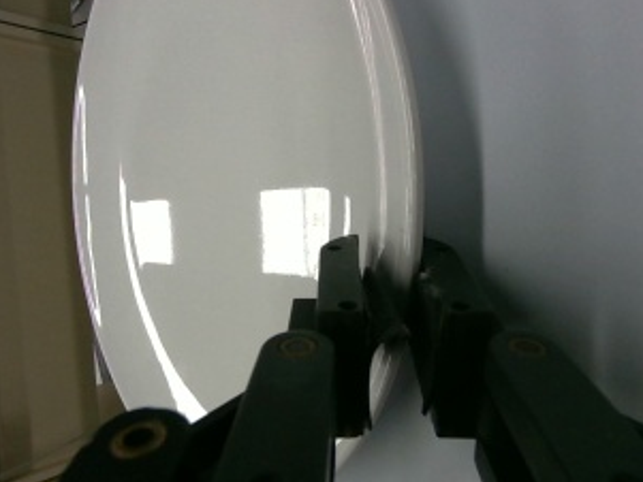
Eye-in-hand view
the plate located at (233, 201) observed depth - 16 cm.
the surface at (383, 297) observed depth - 9 cm.
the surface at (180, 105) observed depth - 19 cm.
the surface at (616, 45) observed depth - 8 cm.
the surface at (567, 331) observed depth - 9 cm.
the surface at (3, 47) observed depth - 115 cm.
